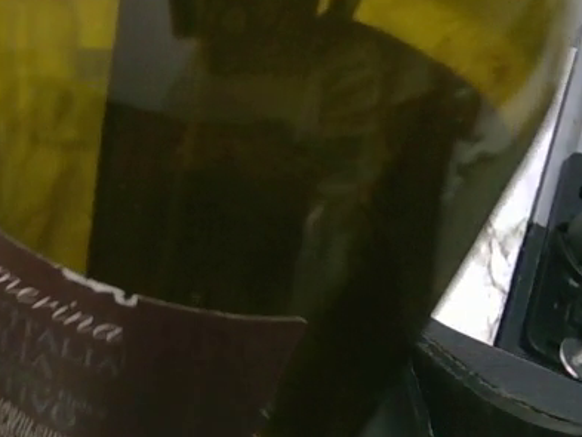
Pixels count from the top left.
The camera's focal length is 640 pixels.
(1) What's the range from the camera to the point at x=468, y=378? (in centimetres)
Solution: 9.3
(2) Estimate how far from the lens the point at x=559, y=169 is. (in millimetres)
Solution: 539
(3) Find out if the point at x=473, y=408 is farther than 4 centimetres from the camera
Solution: Yes.
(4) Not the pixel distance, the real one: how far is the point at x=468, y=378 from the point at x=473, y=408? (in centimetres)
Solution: 0.5
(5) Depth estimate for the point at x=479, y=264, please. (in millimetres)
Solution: 455
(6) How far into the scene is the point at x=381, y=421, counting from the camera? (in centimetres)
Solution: 12.4
